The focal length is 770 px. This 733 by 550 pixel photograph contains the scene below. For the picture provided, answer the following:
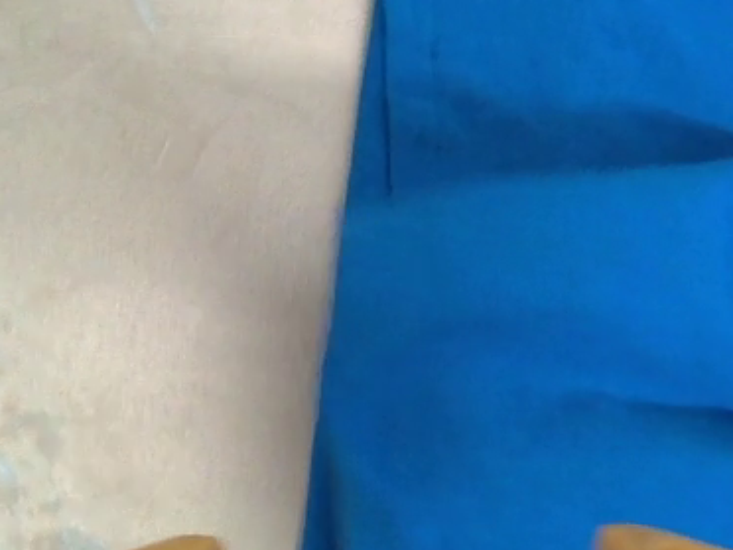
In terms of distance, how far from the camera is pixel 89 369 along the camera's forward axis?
0.657 ft

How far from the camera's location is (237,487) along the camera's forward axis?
20.5 cm

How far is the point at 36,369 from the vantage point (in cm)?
19.7

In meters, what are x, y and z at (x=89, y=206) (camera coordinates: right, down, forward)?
(-0.074, -0.018, 0.208)

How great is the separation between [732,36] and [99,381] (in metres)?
0.246

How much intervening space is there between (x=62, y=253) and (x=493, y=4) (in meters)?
0.153

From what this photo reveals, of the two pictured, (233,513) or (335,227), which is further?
(335,227)

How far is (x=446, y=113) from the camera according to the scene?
0.236m

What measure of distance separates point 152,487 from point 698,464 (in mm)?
159

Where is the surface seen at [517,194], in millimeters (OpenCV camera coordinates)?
(44, -23, 220)

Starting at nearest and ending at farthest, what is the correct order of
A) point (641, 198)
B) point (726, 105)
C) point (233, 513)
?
point (233, 513)
point (641, 198)
point (726, 105)

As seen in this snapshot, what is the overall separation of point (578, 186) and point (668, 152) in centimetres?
6.0

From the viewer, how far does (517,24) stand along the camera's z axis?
24.9cm

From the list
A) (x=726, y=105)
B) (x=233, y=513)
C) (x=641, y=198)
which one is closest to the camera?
(x=233, y=513)

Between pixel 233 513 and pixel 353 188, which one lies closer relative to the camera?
pixel 233 513

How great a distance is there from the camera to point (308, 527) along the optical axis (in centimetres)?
20.8

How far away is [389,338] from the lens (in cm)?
21.5

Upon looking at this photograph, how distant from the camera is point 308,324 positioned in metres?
0.219

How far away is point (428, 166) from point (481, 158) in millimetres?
18

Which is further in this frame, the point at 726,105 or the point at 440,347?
the point at 726,105

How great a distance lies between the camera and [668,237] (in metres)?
0.224

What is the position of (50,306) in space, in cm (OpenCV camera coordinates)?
(-8.1, 0.8, 20.0)
